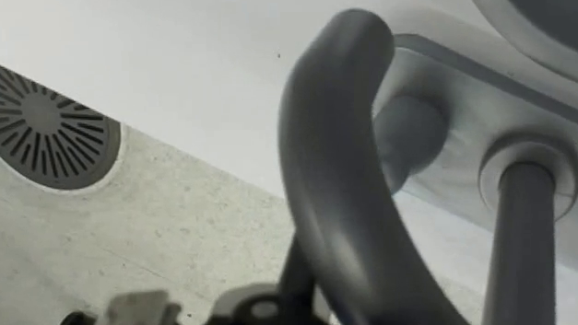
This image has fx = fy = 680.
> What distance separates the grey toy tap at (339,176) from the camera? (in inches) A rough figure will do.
5 inches
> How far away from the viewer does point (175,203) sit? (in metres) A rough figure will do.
1.01 metres
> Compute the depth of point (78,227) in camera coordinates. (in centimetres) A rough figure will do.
110 centimetres
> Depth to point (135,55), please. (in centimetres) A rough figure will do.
34 centimetres
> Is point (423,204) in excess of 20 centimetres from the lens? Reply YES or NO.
YES
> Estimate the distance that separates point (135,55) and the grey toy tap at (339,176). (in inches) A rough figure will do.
9 inches
